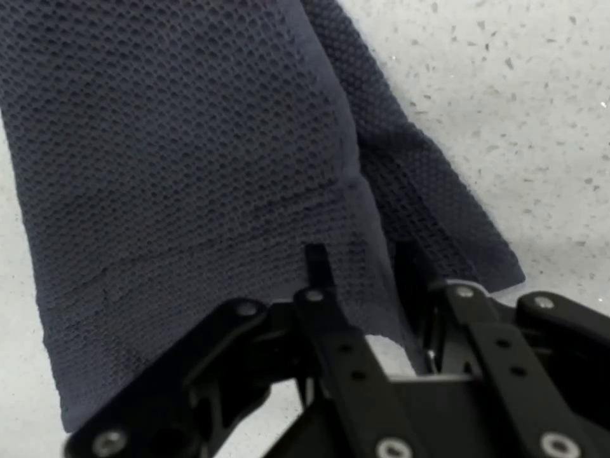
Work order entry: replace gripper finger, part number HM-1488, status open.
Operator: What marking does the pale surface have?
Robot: Small darker specks
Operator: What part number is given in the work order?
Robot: HM-1488
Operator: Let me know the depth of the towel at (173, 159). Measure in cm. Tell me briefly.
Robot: The towel at (173, 159) has a depth from the camera of 21.3 cm.
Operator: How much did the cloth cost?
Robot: Can't tell from the photo
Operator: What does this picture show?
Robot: A dark, textured cloth lies folded on a pale speckled surface, with black gripper fingers reaching in from the bottom.
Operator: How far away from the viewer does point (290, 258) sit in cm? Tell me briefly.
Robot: In camera coordinates, point (290, 258) has a depth of 21.8 cm.
